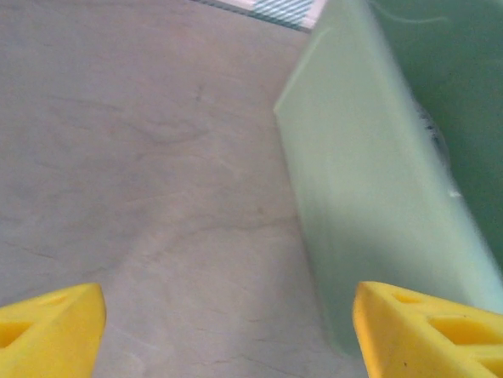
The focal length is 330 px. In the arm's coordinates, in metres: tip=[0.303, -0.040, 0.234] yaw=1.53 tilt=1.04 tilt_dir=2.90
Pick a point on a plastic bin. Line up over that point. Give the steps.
Plastic bin: at (402, 37)
Where the gripper would land: (146, 354)
Gap right in the picture ≈ 0.242 m
Gap up in the picture ≈ 0.316 m
Picture right, in the arm's axes = (cos(yaw), sin(yaw)) = (cos(1.53), sin(1.53)) = (0.041, 0.999)
Picture up, in the arm's axes = (-sin(yaw), cos(yaw)) = (-0.999, 0.041)
Move = gap right × picture right + gap up × picture up = 0.242 × (0.041, 0.999) + 0.316 × (-0.999, 0.041) = (-0.306, 0.255) m
New position = tip + move = (0.303, -0.040) + (-0.306, 0.255) = (-0.003, 0.215) m
Length of the move = √((-0.306)² + 0.255²) = 0.398 m
Lined up already (within 0.02 m)? 0.398 ≥ 0.02, so no
